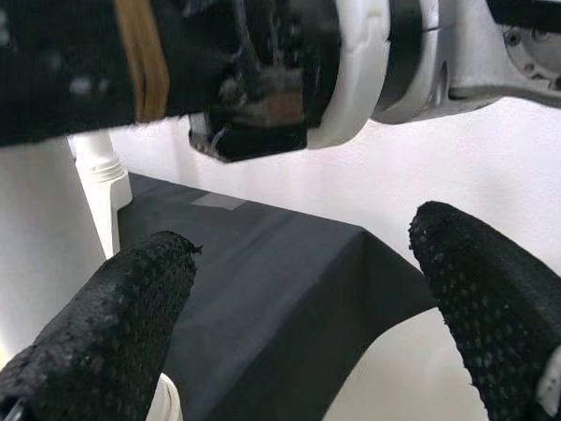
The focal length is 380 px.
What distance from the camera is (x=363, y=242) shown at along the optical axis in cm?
37.6

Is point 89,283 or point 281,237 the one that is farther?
point 281,237

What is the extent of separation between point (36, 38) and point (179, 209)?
1.175 ft

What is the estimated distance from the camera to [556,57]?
0.308 ft

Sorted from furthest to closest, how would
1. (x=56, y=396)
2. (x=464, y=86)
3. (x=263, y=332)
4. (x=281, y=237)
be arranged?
(x=281, y=237), (x=263, y=332), (x=464, y=86), (x=56, y=396)

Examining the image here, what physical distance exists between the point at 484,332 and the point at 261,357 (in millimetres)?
186

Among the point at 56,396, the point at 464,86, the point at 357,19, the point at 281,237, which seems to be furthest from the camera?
the point at 281,237

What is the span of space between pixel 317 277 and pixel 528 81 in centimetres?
22.6

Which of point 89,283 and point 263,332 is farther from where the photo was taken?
point 263,332

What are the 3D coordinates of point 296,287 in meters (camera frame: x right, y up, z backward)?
(0.012, -0.059, -0.291)

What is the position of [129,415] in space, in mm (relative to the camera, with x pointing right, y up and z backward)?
(-26, -36, -66)

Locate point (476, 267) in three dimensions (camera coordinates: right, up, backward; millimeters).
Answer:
(39, -11, -74)

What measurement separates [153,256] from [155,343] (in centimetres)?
1.8

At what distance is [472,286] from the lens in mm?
74

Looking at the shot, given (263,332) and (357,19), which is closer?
(357,19)

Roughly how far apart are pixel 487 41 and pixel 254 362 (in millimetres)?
202

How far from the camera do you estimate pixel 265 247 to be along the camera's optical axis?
341 millimetres

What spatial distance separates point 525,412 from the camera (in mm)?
61

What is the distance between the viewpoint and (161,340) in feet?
0.26

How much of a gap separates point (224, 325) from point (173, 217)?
0.597 ft

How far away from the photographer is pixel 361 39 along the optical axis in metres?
0.08

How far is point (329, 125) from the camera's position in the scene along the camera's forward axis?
0.09 meters

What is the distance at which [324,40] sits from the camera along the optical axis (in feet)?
0.25
